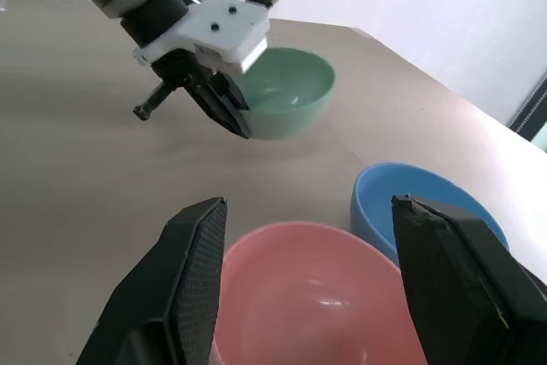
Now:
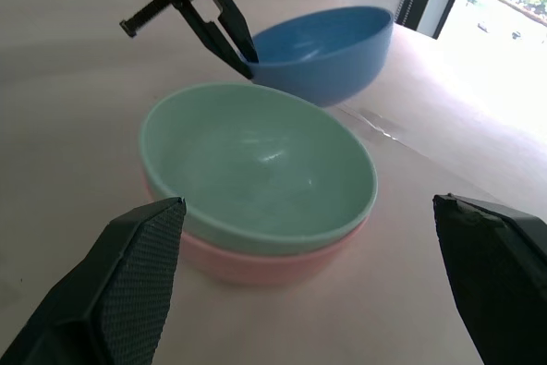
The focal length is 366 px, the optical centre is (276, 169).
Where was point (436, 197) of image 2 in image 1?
on the gripper
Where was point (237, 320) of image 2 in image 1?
out of view
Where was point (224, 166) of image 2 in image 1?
[289, 284]
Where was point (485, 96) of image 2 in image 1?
out of view
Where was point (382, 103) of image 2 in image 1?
hidden
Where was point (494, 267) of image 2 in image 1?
on the gripper
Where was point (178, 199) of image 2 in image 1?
on the gripper
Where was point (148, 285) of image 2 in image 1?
on the gripper
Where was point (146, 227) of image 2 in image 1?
on the gripper
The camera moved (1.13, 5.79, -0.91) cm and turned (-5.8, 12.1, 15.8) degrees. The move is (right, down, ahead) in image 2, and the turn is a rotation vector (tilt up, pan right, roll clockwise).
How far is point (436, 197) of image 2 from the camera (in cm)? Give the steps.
Same point in image 1: it moves with the camera, so can't triangulate
Depth ~ 9.8 cm
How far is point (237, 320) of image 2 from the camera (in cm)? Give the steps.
Same point in image 1: out of view, so can't triangulate
Depth ~ 18.8 cm
